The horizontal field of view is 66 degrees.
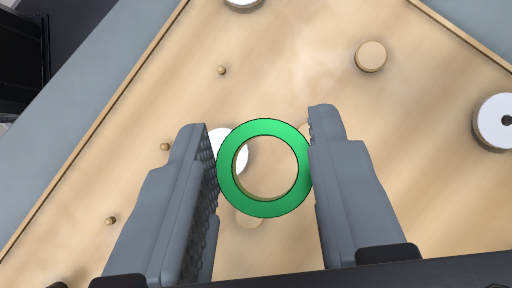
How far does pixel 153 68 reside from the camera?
0.969 ft

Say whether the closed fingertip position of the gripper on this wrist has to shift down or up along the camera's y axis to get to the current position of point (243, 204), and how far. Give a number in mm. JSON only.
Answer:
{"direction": "down", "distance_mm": 23}

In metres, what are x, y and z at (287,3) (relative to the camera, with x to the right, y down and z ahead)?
(0.023, -0.102, 0.285)

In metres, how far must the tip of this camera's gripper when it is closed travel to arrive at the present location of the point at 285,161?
0.13

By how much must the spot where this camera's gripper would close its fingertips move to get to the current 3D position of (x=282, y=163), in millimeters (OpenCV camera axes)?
(17, 14, 132)

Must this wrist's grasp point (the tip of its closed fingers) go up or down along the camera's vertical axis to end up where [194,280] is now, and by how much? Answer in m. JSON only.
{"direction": "down", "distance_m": 0.036}

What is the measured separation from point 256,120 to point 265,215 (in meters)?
0.04

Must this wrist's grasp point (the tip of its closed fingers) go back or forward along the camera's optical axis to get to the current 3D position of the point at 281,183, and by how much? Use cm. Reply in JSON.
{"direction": "forward", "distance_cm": 13.2}

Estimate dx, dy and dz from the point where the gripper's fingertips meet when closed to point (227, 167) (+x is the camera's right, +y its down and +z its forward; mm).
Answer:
(-13, 9, 0)

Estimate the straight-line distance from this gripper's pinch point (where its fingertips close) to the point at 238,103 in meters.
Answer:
0.14

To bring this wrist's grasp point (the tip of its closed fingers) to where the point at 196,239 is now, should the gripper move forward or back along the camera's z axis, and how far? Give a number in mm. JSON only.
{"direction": "back", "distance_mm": 39}

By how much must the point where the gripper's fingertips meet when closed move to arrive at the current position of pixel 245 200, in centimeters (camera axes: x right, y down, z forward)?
(-0.6, 2.1, -0.1)

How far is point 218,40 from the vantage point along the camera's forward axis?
0.29 metres

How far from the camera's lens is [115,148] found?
0.30 metres

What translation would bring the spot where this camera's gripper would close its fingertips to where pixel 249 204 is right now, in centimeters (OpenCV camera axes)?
(-0.5, 2.3, -0.1)

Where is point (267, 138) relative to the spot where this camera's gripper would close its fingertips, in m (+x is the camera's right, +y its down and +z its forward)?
(0.006, -0.005, 0.133)

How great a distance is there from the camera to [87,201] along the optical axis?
0.987 ft

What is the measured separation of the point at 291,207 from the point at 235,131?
0.04 m

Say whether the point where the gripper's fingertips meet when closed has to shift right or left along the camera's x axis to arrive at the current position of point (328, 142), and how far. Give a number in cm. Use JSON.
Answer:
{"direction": "right", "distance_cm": 1.9}

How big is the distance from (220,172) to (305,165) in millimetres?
33
